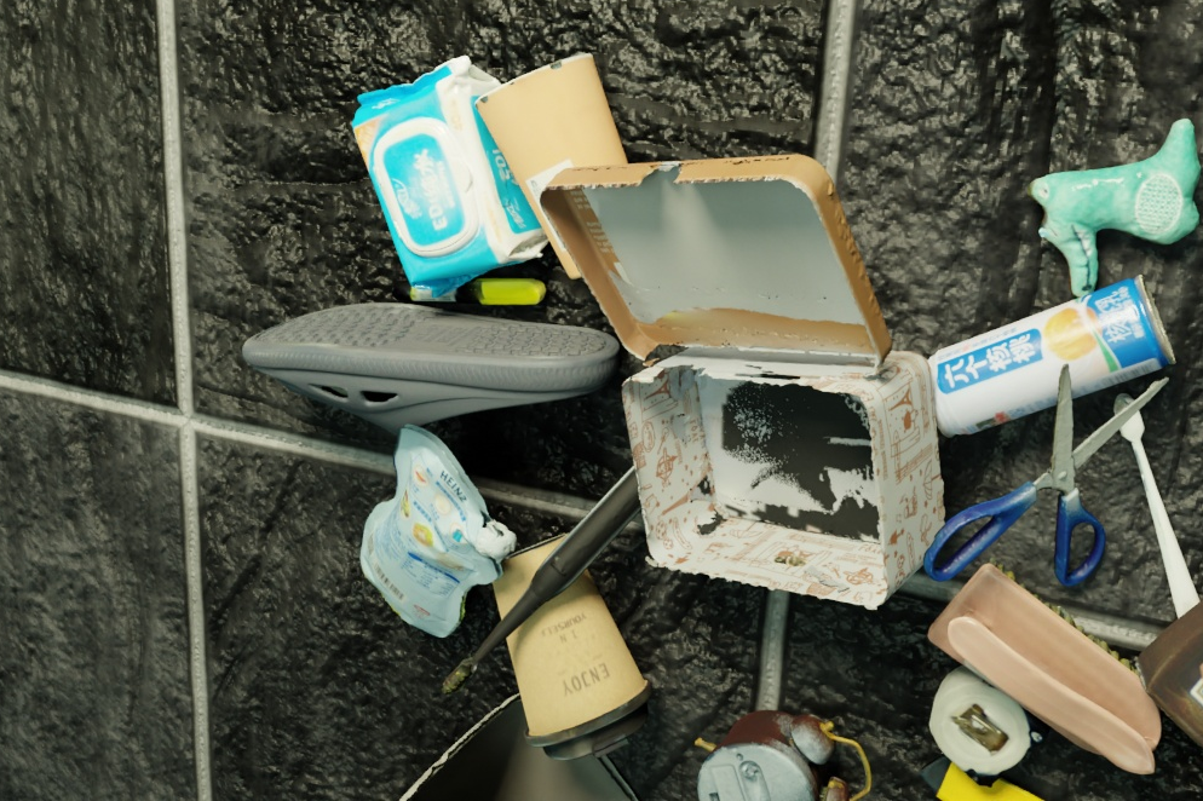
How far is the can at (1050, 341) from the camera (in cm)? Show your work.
Opposite edges: (934, 396), (1160, 318)
Real size across the line of sight ≈ 13.7 cm
Apparent size = √((1160 - 934)² + (396 - 318)²) = 239 px
Focal length ≈ 1110 px
Distance = focal length × real size / apparent size = 1110 × 13.7 / 239 = 63.6 cm
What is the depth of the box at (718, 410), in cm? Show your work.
Opposite edges: (709, 158), (849, 605)
Real size across the line of sight ≈ 26.5 cm
Apparent size = √((849 - 709)² + (605 - 158)²) = 468 px
Distance = focal length × real size / apparent size = 1110 × 26.5 / 468 = 62.9 cm
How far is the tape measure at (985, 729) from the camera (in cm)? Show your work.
Opposite edges: (940, 683), (1025, 756)
Real size across the line of sight ≈ 7.2 cm
Apparent size = √((1025 - 940)² + (756 - 683)²) = 112 px
Distance = focal length × real size / apparent size = 1110 × 7.2 / 112 = 71.4 cm
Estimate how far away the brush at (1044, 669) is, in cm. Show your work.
Opposite edges: (943, 610), (1154, 771)
Real size across the line of sight ≈ 16.0 cm
Apparent size = √((1154 - 943)² + (771 - 610)²) = 265 px
Distance = focal length × real size / apparent size = 1110 × 16.0 / 265 = 67.0 cm
